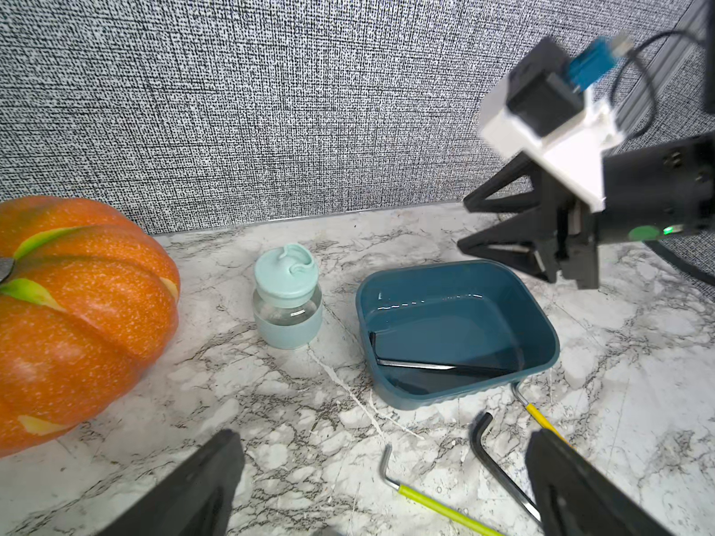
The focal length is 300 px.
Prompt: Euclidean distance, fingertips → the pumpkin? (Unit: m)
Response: about 0.266m

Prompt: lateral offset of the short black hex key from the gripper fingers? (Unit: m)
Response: 0.124m right

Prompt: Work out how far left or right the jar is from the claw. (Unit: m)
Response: 0.090m left

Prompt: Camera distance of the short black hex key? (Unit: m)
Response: about 0.350m

